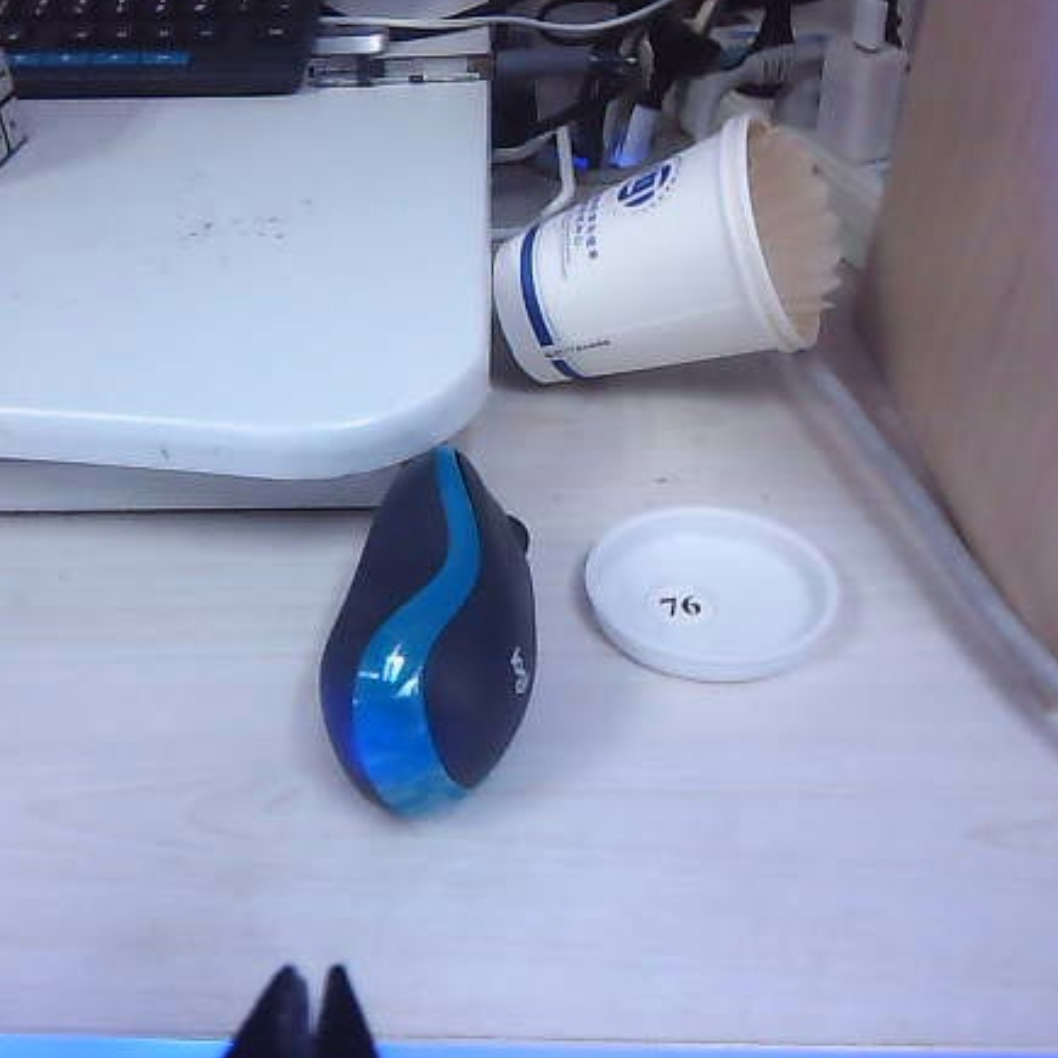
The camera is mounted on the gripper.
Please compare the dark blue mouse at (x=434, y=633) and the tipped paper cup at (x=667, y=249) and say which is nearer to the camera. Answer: The nearer one is the dark blue mouse.
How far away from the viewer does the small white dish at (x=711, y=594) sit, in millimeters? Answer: It's roughly 318 millimeters from the lens.
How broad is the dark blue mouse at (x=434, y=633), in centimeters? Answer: roughly 5 centimeters
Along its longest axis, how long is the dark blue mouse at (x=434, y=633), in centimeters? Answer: close to 8 centimeters
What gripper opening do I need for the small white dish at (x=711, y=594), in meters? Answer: About 0.07 meters.
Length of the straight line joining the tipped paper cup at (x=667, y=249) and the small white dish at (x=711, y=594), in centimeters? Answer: It's about 11 centimeters.
